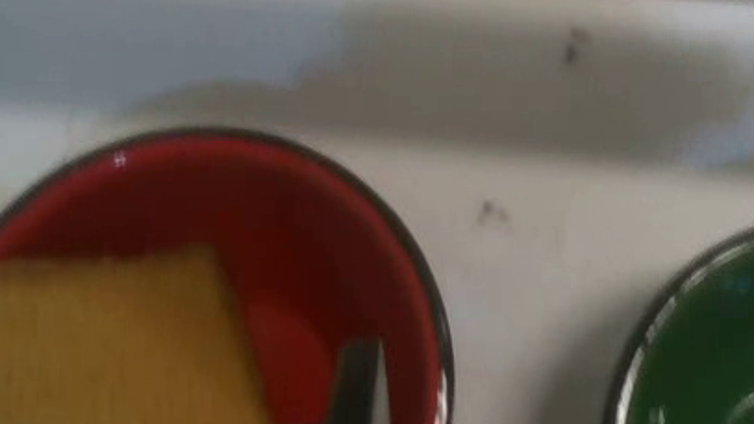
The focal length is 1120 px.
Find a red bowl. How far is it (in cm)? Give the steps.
Position in the image: (325, 271)
Opposite edges: (64, 166), (452, 372)
Apparent span = √((452 - 64)² + (372 - 166)²) = 439 px
Physical span ≈ 13.2 cm
Depth = focal length · physical span / apparent span = 1120 · 13.2 / 439 = 33.7 cm
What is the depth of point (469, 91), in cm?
41.5
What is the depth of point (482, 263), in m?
0.394
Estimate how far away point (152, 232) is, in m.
0.360
